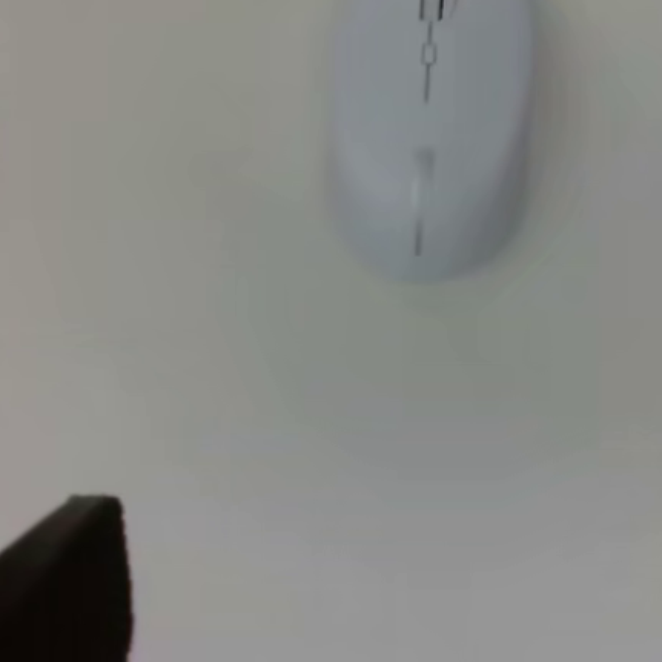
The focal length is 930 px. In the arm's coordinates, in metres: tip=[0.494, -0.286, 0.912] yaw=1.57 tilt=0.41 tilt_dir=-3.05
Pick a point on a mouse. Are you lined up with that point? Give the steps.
Mouse: at (430, 103)
Going straight down, the gripper lands at: (418, 399)
Offset right in the image ≈ 0.003 m
Offset up in the image ≈ 0.088 m
Image right, in the arm's axes = (cos(yaw), sin(yaw)) = (cos(1.57), sin(1.57)) = (0.001, 1.000)
Image up, in the arm's axes = (-sin(yaw), cos(yaw)) = (-1.000, 0.001)
Move = offset right × image right + offset up × image up = 0.003 × (0.001, 1.000) + 0.088 × (-1.000, 0.001) = (-0.088, 0.003) m
Goal = tip + move = (0.494, -0.286) + (-0.088, 0.003) = (0.406, -0.283) m
Distance to move = √((-0.088)² + 0.003²) = 0.088 m
Lined up (within 0.02 m)? 0.088 ≥ 0.02, so no
